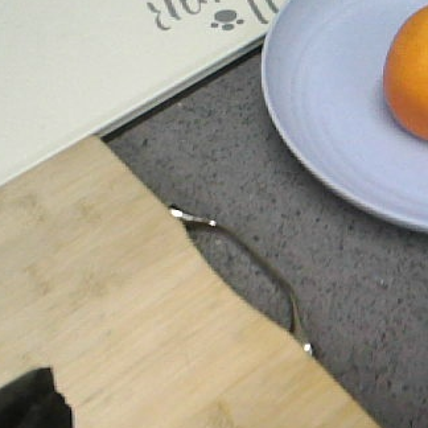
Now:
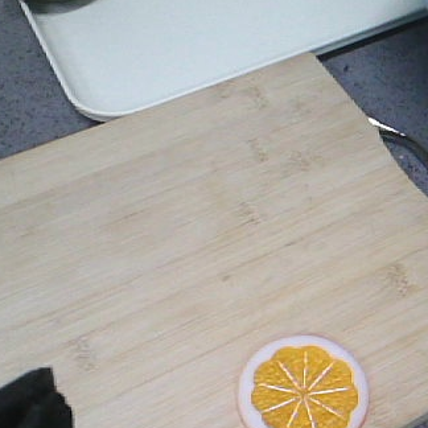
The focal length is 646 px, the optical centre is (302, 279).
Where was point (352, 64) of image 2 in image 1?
[151, 135]
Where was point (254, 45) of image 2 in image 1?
[32, 132]
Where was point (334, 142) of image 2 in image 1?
[133, 250]
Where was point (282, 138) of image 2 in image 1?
[69, 256]
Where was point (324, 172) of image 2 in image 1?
[123, 293]
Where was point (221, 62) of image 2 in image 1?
out of view
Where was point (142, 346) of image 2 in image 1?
out of view
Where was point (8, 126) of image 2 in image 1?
out of view
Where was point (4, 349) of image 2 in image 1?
out of view
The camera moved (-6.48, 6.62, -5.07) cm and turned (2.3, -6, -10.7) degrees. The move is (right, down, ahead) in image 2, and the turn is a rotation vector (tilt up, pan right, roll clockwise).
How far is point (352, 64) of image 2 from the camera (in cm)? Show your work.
Same point in image 1: (151, 135)
Lens distortion: small
With the camera's turn undone = (151, 135) rotated by (-2.3, 6, 10.7) degrees = (248, 145)
Parallax in x = 248 - 352 = -104 px
Pixels from centre = 248 - 302 = -54 px
Depth = (focal length · move right - pixels from centre · move ahead) / parallax = (646 · (-6.48) - (-54) · (-5.07)) / (-104) = (-4186.08 - 273.78) / (-104) = -4459.86 / (-104) = 42.9 cm
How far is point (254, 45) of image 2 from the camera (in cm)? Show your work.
Same point in image 1: (32, 132)
Lens distortion: small
With the camera's turn undone = (32, 132) rotated by (-2.3, 6, 10.7) degrees = (138, 124)
Parallax in x = 138 - 254 = -116 px
Pixels from centre = 138 - 302 = -164 px
Depth = (focal length · move right - pixels from centre · move ahead) / parallax = (646 · (-6.48) - (-164) · (-5.07)) / (-116) = (-4186.08 - 831.48) / (-116) = -5017.56 / (-116) = 43.3 cm
